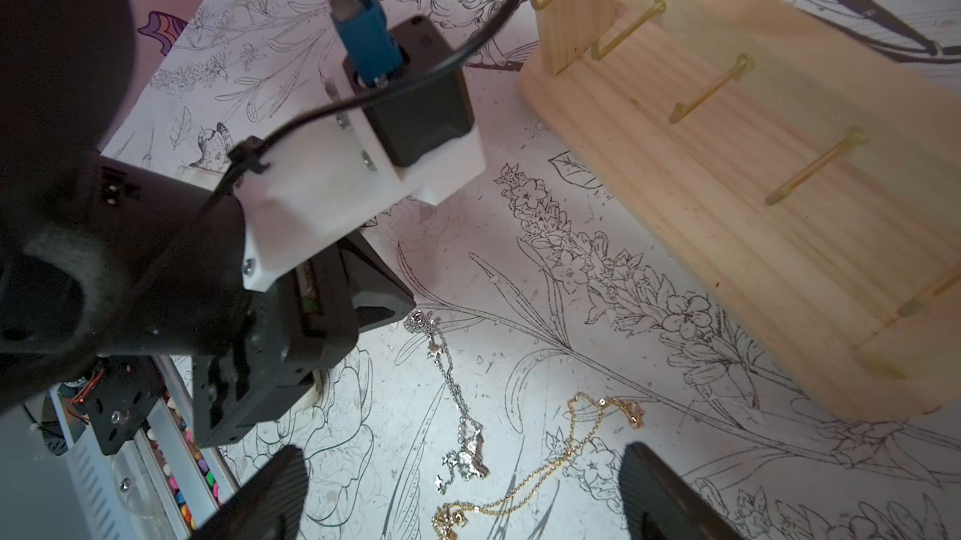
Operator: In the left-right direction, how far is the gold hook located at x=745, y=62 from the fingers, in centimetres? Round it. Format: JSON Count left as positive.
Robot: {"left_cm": -10}
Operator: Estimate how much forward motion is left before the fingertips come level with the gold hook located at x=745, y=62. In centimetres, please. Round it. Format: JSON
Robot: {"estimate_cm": 8}
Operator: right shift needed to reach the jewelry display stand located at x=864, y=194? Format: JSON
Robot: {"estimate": true}
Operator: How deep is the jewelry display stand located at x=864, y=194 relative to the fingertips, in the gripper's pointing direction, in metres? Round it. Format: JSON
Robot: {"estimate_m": 0.10}
